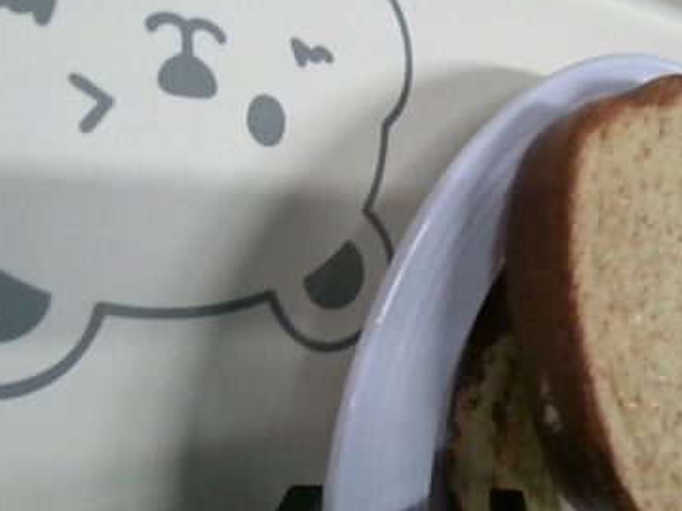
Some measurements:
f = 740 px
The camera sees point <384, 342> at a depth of 14 cm.
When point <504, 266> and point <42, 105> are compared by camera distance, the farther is point <504, 266>.
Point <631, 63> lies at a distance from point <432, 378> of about 10 cm.
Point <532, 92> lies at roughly 17 cm from the camera.
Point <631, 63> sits 19 cm from the camera.
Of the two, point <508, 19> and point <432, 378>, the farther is point <508, 19>.
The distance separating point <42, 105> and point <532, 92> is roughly 10 cm.
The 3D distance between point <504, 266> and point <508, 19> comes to 8 cm.
